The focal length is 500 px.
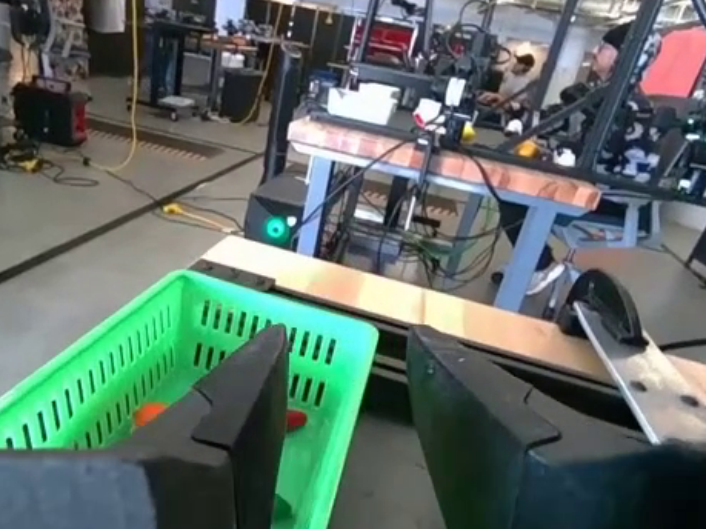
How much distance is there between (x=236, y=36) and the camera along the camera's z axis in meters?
4.642

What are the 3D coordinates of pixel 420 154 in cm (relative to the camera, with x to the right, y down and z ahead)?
(16.1, -26.8, 123.4)

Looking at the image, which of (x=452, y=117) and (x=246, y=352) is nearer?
(x=246, y=352)

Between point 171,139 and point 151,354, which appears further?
point 171,139

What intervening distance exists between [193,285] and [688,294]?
3.637 m

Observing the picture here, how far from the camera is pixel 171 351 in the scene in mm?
257

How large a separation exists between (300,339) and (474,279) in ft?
7.663

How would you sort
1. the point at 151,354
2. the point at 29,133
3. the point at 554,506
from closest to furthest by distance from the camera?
the point at 554,506, the point at 151,354, the point at 29,133

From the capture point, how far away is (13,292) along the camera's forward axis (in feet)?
5.768

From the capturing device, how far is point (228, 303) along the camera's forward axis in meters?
0.260

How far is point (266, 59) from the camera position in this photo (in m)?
4.897

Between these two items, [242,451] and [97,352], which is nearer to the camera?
[242,451]

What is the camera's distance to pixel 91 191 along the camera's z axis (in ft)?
9.282

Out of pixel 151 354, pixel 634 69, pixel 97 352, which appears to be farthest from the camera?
pixel 634 69

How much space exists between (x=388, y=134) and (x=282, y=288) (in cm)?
99.8

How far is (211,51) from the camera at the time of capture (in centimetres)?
474.6

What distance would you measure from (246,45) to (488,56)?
4.022 m

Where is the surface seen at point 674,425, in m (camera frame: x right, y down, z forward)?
(0.183, 0.092, 0.300)

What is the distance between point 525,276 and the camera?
52.34 inches

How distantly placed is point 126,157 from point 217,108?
5.234 ft

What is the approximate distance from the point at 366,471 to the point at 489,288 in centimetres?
229.1

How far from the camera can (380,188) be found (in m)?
2.527

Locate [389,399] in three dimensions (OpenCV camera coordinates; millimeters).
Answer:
(20, 75, 281)
